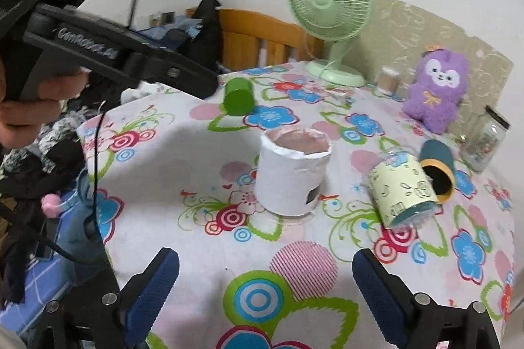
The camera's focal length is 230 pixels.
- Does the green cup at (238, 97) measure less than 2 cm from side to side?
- Nope
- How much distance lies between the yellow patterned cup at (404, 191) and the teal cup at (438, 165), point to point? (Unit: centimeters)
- 10.2 cm
